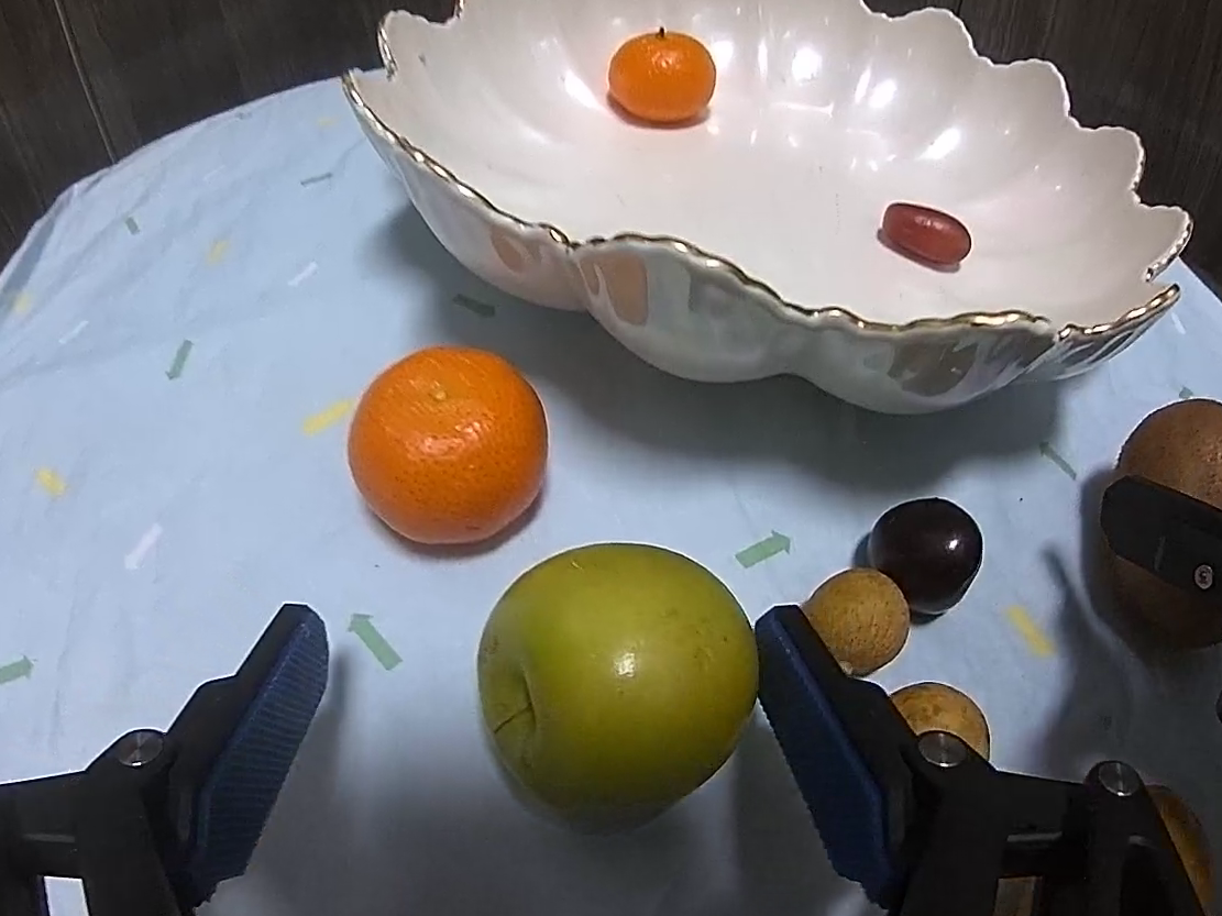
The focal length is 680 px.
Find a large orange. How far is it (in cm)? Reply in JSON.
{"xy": [449, 476], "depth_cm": 13.3}
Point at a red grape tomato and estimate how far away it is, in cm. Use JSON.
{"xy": [926, 232], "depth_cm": 19.5}
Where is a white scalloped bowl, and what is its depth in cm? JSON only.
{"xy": [1031, 128], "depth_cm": 20.6}
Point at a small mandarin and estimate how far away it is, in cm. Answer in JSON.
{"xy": [661, 75], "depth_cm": 24.9}
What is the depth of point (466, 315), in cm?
20.4
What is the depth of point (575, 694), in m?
0.090
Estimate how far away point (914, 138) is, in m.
0.251
